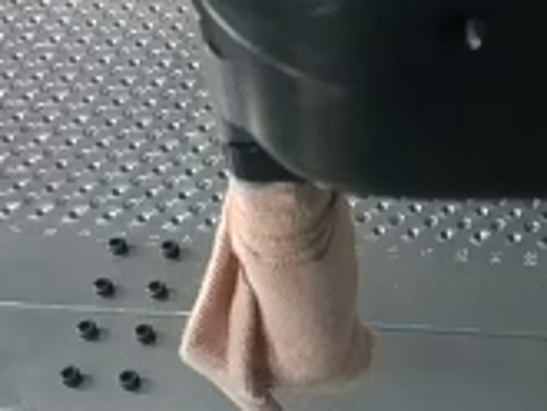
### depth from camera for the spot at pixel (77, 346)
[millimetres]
562 millimetres

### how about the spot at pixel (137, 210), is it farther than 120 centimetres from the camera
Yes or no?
No

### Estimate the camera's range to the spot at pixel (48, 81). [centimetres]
72.3 centimetres

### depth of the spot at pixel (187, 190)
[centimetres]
63.7 centimetres

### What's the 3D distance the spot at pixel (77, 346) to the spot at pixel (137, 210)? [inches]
4.0 inches

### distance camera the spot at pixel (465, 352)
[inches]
20.8 inches

